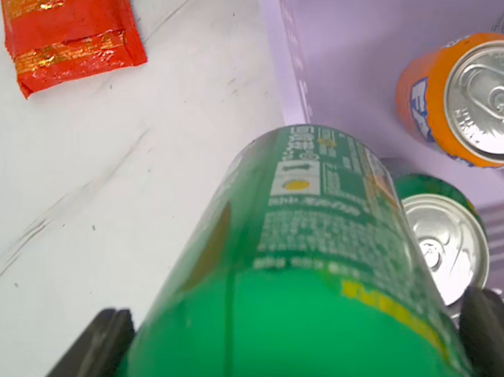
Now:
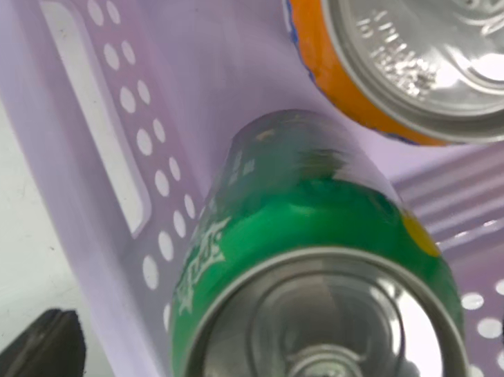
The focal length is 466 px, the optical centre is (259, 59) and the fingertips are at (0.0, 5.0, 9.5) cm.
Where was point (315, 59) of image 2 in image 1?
[435, 122]
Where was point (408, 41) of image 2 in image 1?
[474, 120]
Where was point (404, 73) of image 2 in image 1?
[472, 133]
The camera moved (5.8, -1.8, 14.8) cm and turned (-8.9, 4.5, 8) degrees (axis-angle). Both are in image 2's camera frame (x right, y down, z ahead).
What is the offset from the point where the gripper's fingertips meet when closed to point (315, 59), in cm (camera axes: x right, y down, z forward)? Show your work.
In image 1: (435, 122)
Lens distortion: small, but non-square pixels can throw off triangulation
Estimated depth ≈ 9.2 cm
Right of the camera = (x - centre x) * depth / focal length = (315 - 259) * 9.2 / 466 = 1.1 cm
Down from the camera = (y - centre y) * depth / focal length = (59 - 59) * 9.2 / 466 = 0.0 cm
From the fingertips = (right, down, depth) - fingertips = (1.1, 0.0, 9.2) - (0.0, 5.0, 9.5) = (1.1, -5.0, -0.3) cm
Between the fingers? no
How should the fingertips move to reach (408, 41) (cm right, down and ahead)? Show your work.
In image 1: (474, 120)
Lens distortion: small, but non-square pixels can throw off triangulation
Estimated depth ≈ 8.2 cm
Right of the camera = (x - centre x) * depth / focal length = (408 - 259) * 8.2 / 466 = 2.6 cm
Down from the camera = (y - centre y) * depth / focal length = (41 - 59) * 8.2 / 466 = -0.3 cm
From the fingertips = (right, down, depth) - fingertips = (2.6, -0.3, 8.2) - (0.0, 5.0, 9.5) = (2.6, -5.3, -1.3) cm
Between the fingers? no
